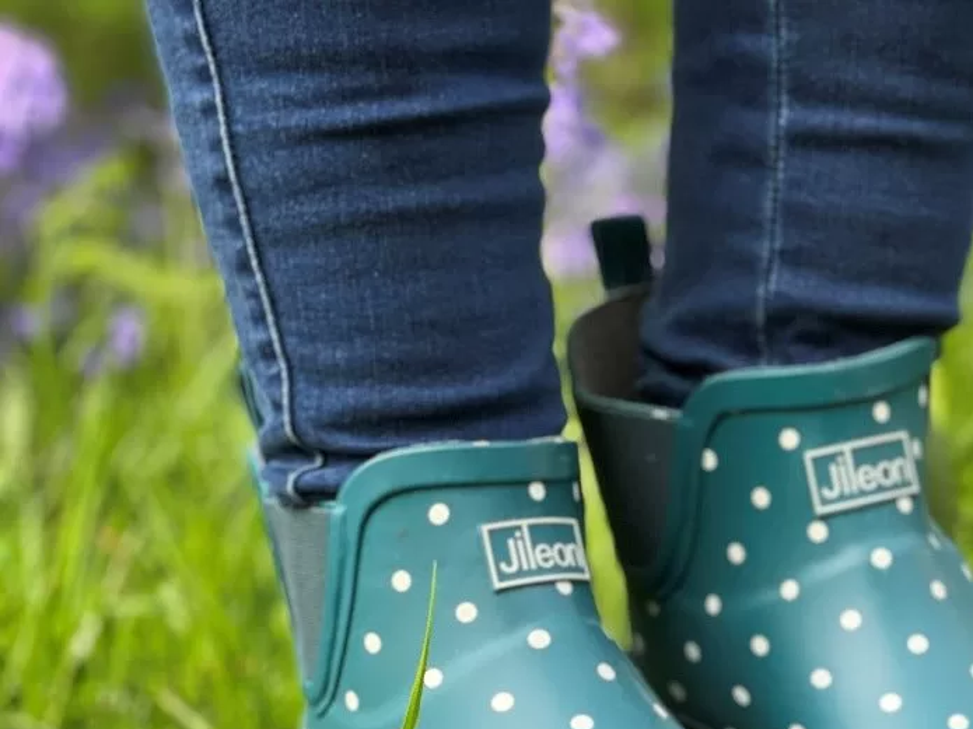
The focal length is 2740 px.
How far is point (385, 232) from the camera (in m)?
0.84
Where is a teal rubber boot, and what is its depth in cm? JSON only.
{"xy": [861, 645], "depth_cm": 91.0}
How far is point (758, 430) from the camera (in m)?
0.91
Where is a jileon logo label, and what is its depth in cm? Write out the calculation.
Position in the image: (861, 473)
Edges: (808, 484), (914, 461)
Span in the image = √((914 − 808)² + (484 − 461)²) = 108 px
Real span ≈ 3.7 cm
Depth = focal length × real span / span in the image = 2740 × 3.7 / 108 = 93.9 cm
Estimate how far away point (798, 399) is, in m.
0.91
